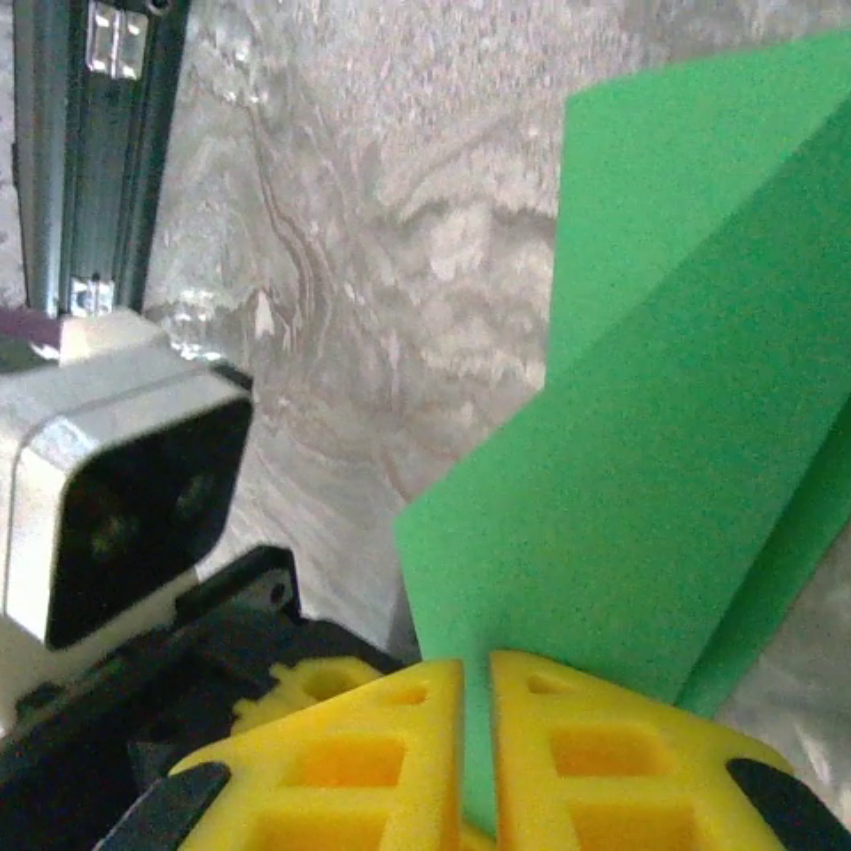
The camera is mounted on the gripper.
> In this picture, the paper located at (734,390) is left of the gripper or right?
Looks like right.
